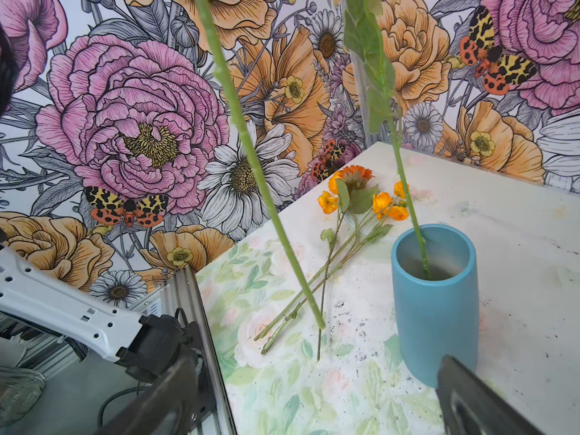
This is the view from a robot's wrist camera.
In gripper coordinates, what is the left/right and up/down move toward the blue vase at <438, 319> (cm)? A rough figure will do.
12 cm right / 9 cm down
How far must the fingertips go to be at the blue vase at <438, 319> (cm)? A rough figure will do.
18 cm
